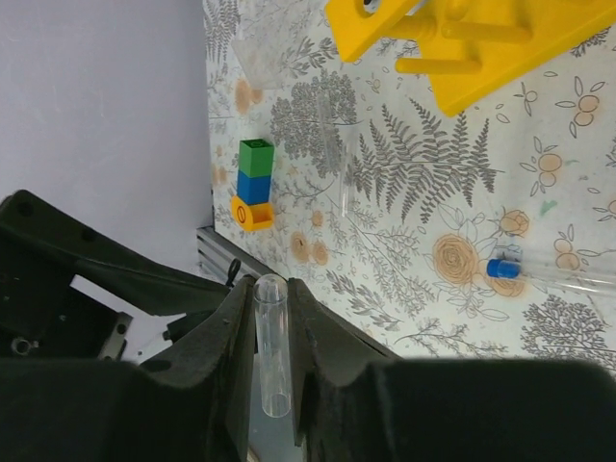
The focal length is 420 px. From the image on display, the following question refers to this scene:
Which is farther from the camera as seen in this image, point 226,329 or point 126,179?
point 126,179

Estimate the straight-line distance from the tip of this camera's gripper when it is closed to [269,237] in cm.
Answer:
41.5

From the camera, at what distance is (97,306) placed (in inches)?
9.03

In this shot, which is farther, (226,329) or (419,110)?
(419,110)

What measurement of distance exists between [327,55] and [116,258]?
0.30 meters

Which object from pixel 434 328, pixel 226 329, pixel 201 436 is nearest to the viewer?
pixel 201 436

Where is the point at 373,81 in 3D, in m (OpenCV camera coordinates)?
(0.055, -0.127, 0.360)

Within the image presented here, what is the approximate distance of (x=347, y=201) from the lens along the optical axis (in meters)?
0.42

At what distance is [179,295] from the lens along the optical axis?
0.20 meters

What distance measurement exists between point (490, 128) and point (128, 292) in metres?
0.25

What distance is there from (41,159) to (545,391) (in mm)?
716

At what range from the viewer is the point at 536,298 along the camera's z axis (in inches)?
11.09

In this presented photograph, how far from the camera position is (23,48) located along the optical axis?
547 mm

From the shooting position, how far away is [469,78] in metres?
0.28

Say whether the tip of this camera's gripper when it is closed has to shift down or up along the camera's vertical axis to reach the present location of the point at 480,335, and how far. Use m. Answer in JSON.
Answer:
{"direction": "down", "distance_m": 0.058}

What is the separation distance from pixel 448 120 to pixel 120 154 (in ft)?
1.79

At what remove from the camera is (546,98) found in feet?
0.84

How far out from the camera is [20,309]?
0.18 meters

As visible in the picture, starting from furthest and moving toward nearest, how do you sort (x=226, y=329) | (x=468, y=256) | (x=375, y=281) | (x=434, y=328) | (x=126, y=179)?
(x=126, y=179)
(x=375, y=281)
(x=434, y=328)
(x=468, y=256)
(x=226, y=329)

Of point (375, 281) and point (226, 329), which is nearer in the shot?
point (226, 329)

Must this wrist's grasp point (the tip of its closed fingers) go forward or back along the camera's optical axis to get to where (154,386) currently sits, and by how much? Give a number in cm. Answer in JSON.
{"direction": "back", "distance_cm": 11.1}

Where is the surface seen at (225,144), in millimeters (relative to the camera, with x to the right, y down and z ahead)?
(-125, -130, 621)

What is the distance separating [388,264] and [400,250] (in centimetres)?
2.2

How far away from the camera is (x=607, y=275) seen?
0.24 meters

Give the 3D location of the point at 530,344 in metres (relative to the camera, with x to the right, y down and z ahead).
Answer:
(0.149, 0.076, 0.290)

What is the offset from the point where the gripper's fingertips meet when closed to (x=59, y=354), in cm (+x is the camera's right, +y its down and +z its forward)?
(-11.6, 4.4, 5.6)

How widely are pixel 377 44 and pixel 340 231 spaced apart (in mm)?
178
